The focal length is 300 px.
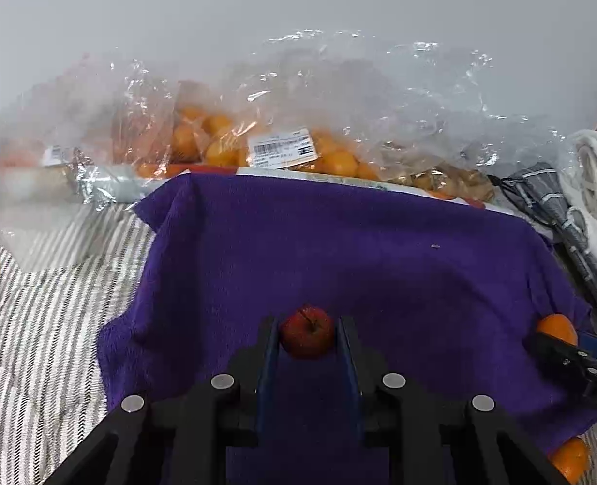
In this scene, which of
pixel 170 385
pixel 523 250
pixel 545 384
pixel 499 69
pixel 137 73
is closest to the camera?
pixel 170 385

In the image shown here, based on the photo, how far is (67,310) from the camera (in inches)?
5.66

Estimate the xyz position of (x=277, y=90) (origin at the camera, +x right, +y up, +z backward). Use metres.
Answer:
(-0.021, 0.146, -0.259)

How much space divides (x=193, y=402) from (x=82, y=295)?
14.4 cm

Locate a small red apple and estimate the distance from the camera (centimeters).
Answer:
(307, 331), 11.2 centimeters

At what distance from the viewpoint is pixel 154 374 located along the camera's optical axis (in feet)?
0.347

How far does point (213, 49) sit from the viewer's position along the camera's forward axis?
256mm

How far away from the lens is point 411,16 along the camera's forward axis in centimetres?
24.2

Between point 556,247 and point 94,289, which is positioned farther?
point 556,247

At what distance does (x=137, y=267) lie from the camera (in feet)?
0.589

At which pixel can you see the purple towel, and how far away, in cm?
[360, 261], 20.7 cm

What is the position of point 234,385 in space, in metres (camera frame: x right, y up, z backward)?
(-0.018, -0.039, -0.074)

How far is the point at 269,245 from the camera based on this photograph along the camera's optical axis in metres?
0.199

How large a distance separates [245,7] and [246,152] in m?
0.160

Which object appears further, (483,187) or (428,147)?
(483,187)

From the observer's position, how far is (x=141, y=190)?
0.198 metres

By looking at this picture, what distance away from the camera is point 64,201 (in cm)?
19.2

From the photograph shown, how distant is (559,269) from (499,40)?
29.4 centimetres

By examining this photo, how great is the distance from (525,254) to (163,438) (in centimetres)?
32.0
